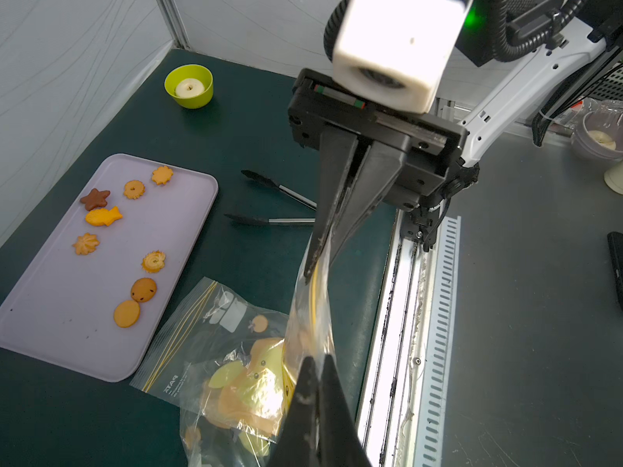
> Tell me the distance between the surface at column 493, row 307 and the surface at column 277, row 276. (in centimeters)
40.2
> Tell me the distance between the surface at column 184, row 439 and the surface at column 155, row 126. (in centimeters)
60.9
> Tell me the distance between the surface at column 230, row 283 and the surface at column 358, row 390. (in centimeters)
27.9
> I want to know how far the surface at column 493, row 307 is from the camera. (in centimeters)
47.8
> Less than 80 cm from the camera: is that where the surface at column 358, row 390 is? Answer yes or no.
Yes
